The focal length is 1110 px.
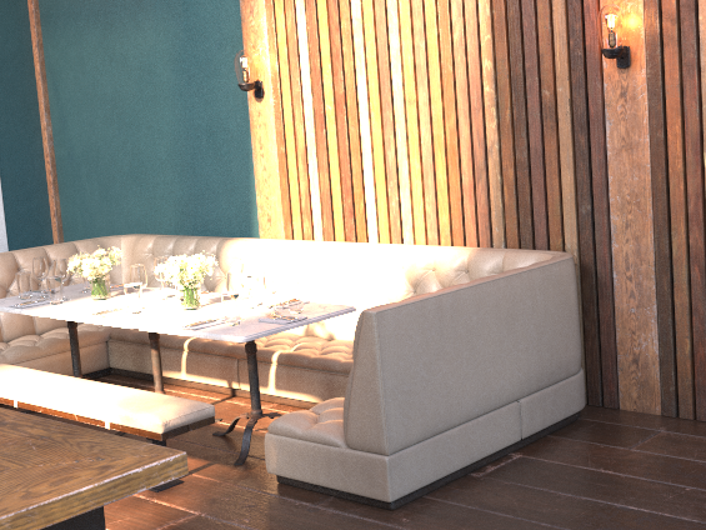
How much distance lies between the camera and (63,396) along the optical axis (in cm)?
549

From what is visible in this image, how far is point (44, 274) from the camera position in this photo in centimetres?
679

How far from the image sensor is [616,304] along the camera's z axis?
573 centimetres

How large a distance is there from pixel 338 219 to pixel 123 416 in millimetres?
2349

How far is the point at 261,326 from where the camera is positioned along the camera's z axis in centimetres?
536

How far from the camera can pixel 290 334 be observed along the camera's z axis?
696 centimetres

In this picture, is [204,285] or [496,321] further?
[204,285]

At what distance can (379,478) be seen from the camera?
4626mm

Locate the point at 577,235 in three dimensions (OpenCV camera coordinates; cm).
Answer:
(120, -16, 583)

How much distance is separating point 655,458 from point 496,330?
93 centimetres

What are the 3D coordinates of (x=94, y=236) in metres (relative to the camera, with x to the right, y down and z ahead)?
(-2.07, -0.23, 9.06)

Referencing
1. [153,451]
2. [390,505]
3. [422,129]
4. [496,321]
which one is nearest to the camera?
[153,451]

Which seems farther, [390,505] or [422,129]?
[422,129]

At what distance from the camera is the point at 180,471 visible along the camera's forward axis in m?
2.34

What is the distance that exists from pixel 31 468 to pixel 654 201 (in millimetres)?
3884

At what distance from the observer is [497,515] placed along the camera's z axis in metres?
4.50

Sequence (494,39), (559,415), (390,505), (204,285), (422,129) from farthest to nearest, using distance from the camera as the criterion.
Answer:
(204,285) → (422,129) → (494,39) → (559,415) → (390,505)

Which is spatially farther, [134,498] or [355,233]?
[355,233]

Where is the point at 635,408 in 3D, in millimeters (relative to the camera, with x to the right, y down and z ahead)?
(1484, 753, 5748)

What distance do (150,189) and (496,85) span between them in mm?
3357

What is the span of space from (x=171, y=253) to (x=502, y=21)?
3172mm

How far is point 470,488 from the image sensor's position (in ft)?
15.9

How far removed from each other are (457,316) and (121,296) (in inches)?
99.2
